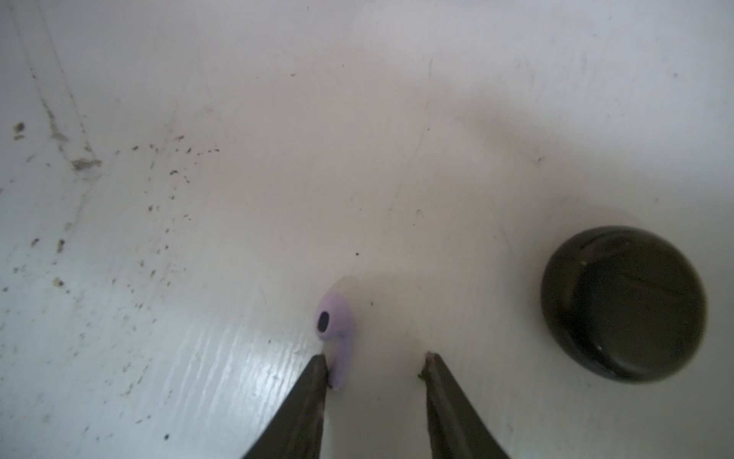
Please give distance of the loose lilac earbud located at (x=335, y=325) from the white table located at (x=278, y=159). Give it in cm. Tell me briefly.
Best guess: 6.6cm.
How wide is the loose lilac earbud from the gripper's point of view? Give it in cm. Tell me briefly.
Best guess: 1.3cm.
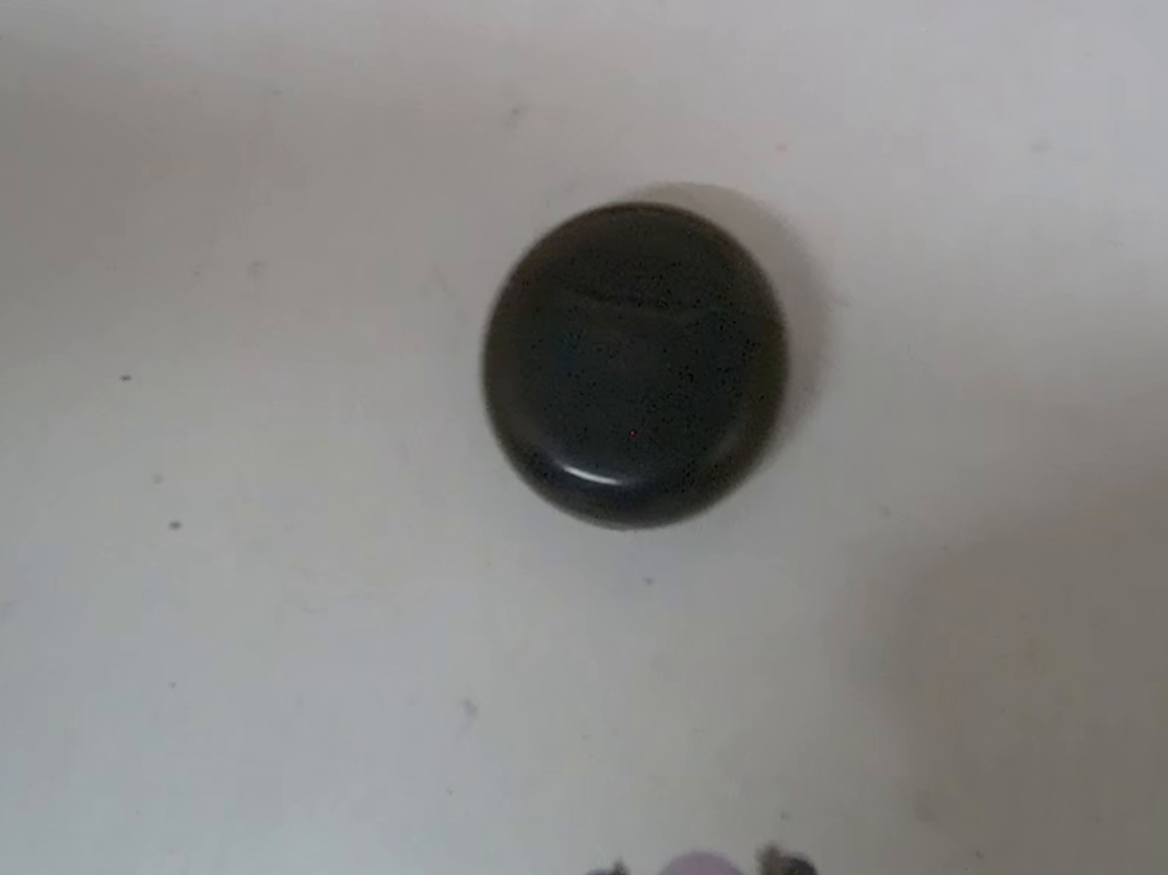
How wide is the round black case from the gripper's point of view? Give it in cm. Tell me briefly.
Best guess: 4.7cm.
